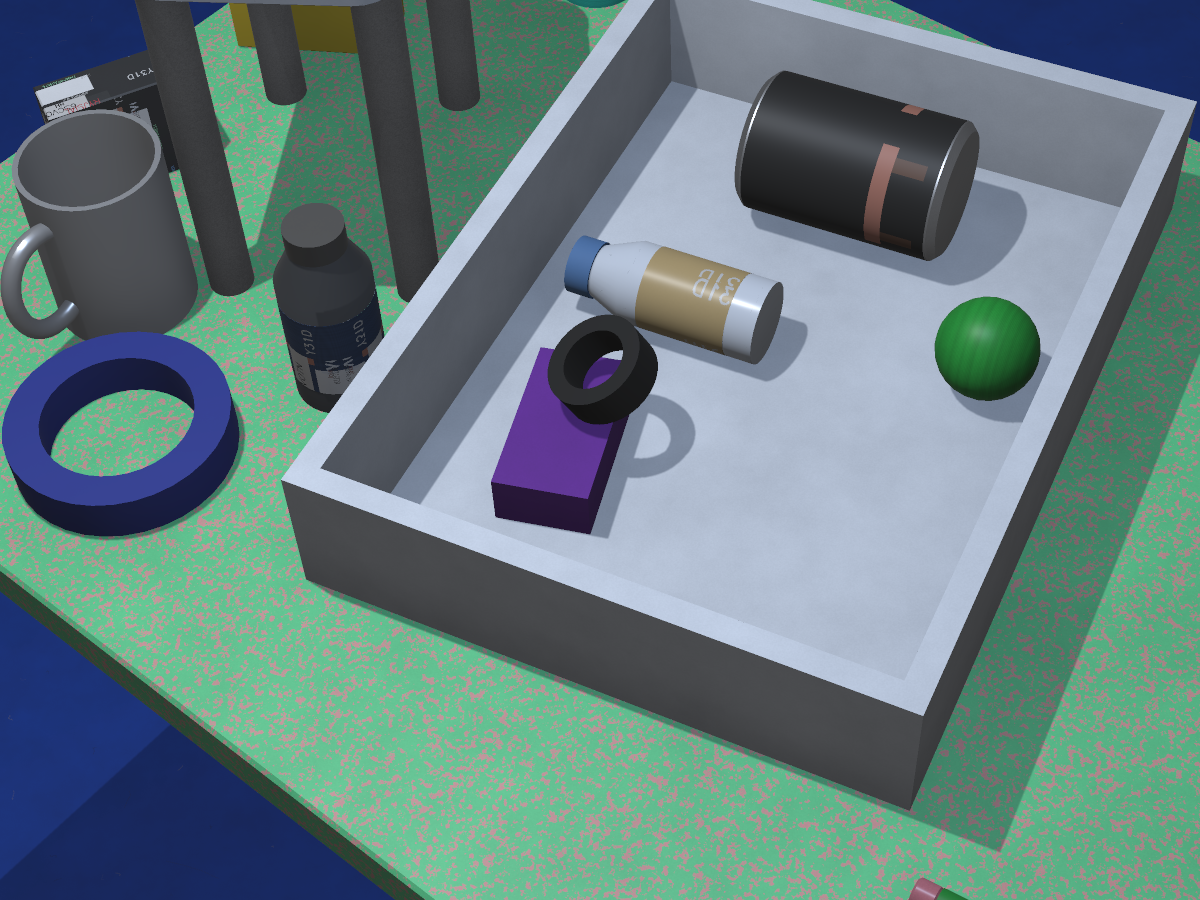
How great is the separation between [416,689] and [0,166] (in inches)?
17.21

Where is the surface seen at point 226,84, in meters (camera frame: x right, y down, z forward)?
(-0.216, -0.212, 1.215)

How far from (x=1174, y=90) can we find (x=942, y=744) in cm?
155.4

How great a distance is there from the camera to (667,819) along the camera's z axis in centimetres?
89.6

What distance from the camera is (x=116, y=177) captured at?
3.578 ft

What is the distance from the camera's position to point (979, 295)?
1.080 meters

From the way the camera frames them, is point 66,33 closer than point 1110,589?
No

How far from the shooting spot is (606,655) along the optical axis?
913 millimetres

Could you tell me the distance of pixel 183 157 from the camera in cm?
103.2

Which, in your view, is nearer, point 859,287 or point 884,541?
point 884,541

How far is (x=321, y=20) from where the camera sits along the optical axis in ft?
3.972

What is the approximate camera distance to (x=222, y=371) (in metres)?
1.072

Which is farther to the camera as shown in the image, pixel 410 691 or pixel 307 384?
pixel 307 384

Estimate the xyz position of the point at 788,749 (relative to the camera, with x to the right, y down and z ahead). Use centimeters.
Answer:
(8.1, 12.9, 90.2)

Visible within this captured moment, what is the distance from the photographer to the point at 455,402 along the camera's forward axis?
41.27 inches

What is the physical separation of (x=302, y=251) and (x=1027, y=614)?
1.225ft

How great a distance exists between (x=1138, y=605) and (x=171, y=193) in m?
0.513
